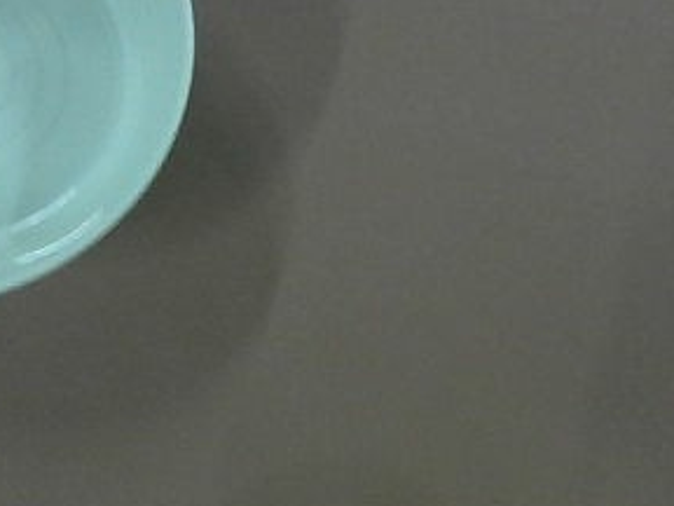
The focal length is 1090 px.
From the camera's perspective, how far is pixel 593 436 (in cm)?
30.4

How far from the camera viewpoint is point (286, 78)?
0.295 metres

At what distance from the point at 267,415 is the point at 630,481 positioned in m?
0.103

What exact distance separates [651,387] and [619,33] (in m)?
0.102

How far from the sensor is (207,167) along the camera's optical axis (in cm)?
29.0

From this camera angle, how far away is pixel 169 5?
259mm

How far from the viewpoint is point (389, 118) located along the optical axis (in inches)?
11.76

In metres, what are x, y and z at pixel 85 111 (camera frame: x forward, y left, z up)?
(0.283, 0.065, 0.037)

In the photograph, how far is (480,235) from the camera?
0.301 metres

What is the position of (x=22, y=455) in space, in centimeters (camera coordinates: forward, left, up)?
(28.0, 7.9, -5.1)

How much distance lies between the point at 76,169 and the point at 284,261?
0.059m

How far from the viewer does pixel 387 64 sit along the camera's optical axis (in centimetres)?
29.9

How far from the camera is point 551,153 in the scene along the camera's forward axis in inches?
12.04

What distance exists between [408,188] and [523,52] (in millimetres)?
52

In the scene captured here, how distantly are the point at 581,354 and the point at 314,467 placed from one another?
8.0cm

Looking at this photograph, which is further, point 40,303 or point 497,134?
point 497,134

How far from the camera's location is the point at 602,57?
0.309 meters

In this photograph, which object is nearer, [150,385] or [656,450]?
[150,385]

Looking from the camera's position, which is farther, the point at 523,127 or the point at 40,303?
the point at 523,127

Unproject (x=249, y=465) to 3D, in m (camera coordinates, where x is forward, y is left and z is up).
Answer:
(0.289, 0.023, -0.055)

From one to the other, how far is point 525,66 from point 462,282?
64 mm
